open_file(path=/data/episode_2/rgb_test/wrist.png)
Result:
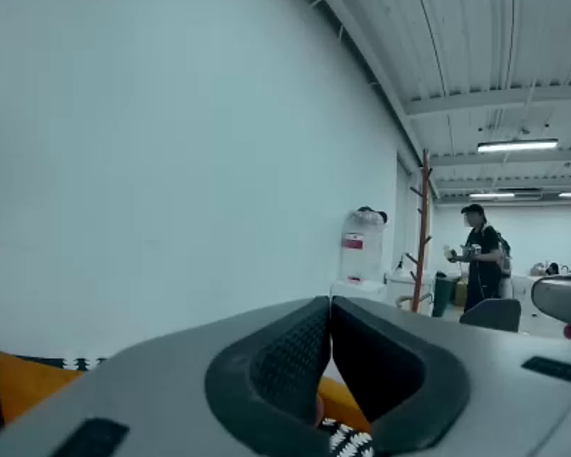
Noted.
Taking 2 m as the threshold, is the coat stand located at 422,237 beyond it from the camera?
no
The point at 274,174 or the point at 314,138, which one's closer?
the point at 274,174
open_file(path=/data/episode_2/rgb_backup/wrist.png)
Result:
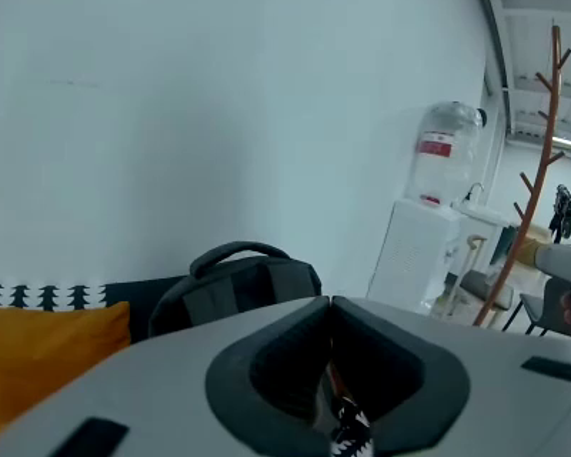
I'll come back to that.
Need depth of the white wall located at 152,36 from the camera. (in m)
0.28 m
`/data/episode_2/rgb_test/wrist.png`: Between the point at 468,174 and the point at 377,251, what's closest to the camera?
the point at 377,251
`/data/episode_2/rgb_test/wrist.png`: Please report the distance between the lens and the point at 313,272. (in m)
1.32 m
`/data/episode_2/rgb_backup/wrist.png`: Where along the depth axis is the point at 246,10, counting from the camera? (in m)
0.32 m
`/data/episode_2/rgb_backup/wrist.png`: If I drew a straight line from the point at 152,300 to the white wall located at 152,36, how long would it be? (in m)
0.53 m
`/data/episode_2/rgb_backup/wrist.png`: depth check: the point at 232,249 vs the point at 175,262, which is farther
the point at 175,262
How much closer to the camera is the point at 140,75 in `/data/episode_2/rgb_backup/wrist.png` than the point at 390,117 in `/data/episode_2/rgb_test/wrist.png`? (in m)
2.08 m
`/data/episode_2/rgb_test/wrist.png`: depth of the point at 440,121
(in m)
2.41 m
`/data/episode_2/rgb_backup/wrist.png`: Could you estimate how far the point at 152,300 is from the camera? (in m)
0.46 m
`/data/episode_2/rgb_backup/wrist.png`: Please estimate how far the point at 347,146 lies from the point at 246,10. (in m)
0.47 m
